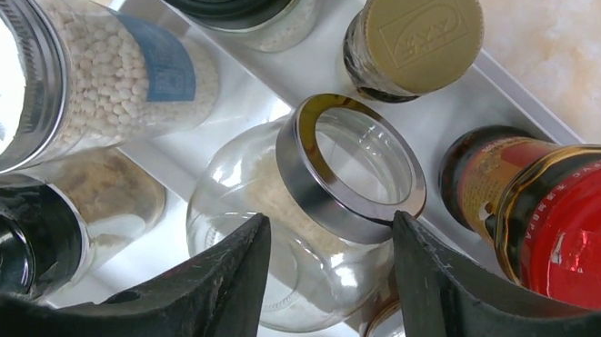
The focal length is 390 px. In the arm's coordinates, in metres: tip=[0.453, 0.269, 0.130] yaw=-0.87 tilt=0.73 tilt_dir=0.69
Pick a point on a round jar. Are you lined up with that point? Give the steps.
Round jar: pixel (318, 169)
Spot straight below the gripper: (331, 219)
Error right in the picture ≈ -0.005 m
Error up in the picture ≈ 0.020 m
Picture right, in the arm's axes = (cos(yaw), sin(yaw)) = (cos(-0.87), sin(-0.87)) = (0.645, -0.764)
Picture up, in the arm's axes = (-sin(yaw), cos(yaw)) = (0.764, 0.645)
Move = error right × picture right + error up × picture up = -0.005 × (0.645, -0.764) + 0.020 × (0.764, 0.645) = (0.012, 0.017) m
Goal = tip + move = (0.453, 0.269) + (0.012, 0.017) = (0.465, 0.286) m
Distance to move = √(0.012² + 0.017²) = 0.021 m
Lined up (within 0.02 m)? 0.021 ≥ 0.02, so no
